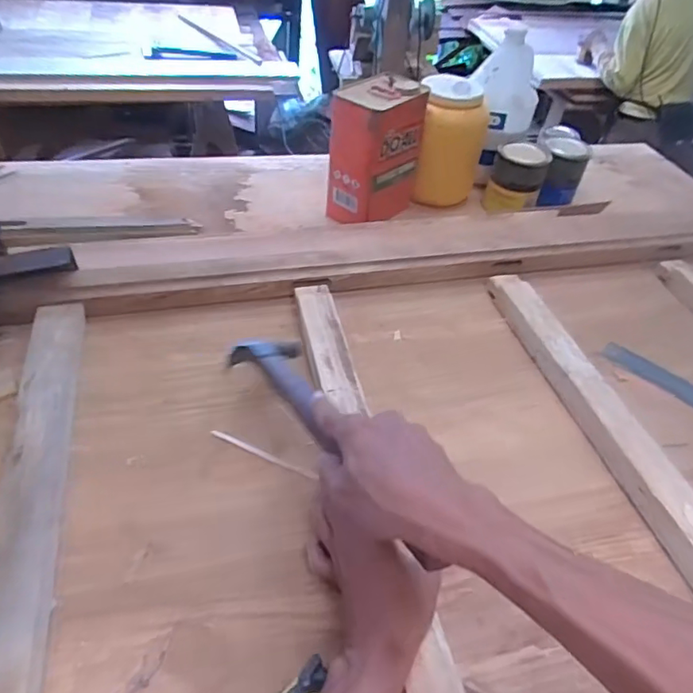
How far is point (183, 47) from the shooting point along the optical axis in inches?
97.71

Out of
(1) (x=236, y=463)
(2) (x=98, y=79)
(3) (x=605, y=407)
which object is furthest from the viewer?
(2) (x=98, y=79)

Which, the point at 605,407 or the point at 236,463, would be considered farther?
the point at 605,407

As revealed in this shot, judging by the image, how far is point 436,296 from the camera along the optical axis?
743mm

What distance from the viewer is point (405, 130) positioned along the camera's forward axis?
3.327 feet

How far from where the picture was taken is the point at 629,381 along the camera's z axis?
0.679 meters

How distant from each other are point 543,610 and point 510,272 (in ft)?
1.983

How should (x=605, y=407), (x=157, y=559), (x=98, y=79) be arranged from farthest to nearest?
(x=98, y=79) > (x=605, y=407) > (x=157, y=559)

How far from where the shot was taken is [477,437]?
0.610 m

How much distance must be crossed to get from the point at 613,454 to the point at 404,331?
27.9cm

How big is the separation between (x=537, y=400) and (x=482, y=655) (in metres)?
0.301

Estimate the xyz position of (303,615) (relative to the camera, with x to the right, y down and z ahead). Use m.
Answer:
(-0.035, 0.222, 0.456)

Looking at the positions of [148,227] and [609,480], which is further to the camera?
[148,227]

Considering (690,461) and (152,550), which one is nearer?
(152,550)

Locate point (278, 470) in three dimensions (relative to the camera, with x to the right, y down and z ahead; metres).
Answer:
(-0.067, 0.122, 0.542)

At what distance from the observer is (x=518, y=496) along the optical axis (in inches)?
22.00

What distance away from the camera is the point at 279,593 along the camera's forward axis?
0.468m

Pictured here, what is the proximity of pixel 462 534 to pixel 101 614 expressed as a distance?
31.1 cm

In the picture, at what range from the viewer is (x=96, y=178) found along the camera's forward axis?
109.1 centimetres

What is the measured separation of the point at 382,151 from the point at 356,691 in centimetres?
85.9

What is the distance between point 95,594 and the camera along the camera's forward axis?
446 millimetres

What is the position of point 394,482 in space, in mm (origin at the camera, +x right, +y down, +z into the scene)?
(30, 84, 339)

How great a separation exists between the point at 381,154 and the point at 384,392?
52.2 centimetres
